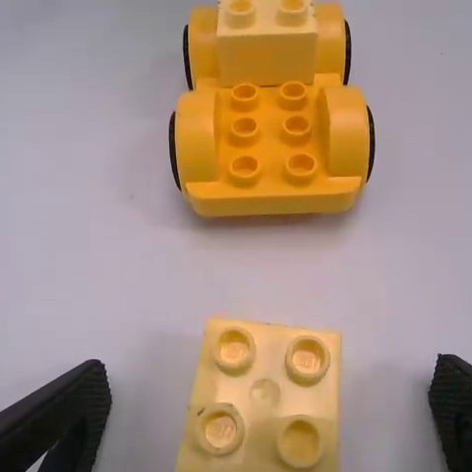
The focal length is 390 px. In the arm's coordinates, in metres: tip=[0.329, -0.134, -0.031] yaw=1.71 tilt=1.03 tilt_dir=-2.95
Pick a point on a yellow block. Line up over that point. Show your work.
Yellow block: at (264, 408)
Where the gripper would land: (270, 379)
Offset right in the image ≈ 0.000 m
Offset up in the image ≈ -0.008 m
Image right, in the arm's axes = (cos(yaw), sin(yaw)) = (cos(1.71), sin(1.71)) = (-0.139, 0.990)
Image up, in the arm's axes = (-sin(yaw), cos(yaw)) = (-0.990, -0.139)
Move = offset right × image right + offset up × image up = 0.000 × (-0.139, 0.990) + (-0.008) × (-0.990, -0.139) = (0.008, 0.001) m
New position = tip + move = (0.329, -0.134) + (0.008, 0.001) = (0.337, -0.133) m
Length of the move = √(0.008² + 0.001²) = 0.008 m
Lined up before moving (within 0.02 m)? 0.008 < 0.02, so yes
